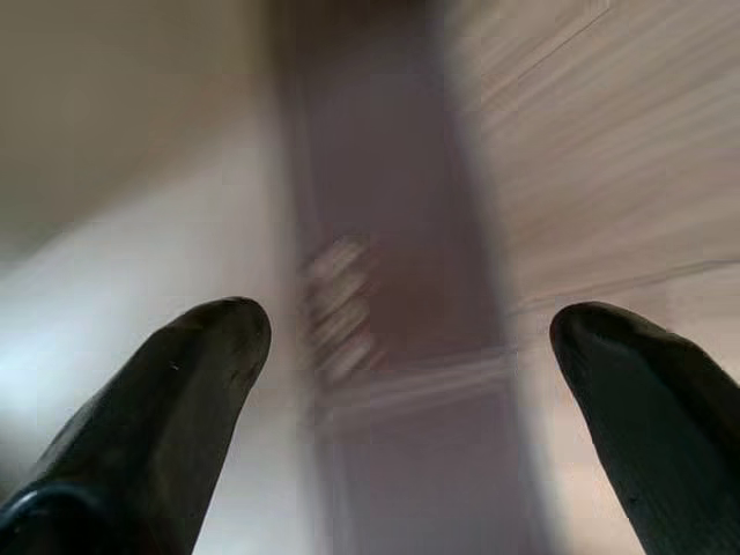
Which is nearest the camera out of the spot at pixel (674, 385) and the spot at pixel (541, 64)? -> The spot at pixel (674, 385)
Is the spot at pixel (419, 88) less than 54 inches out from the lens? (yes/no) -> Yes
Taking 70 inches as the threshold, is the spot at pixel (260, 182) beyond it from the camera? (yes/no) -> No
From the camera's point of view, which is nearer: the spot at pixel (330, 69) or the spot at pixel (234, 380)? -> The spot at pixel (234, 380)
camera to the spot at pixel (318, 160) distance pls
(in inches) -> About 32 inches
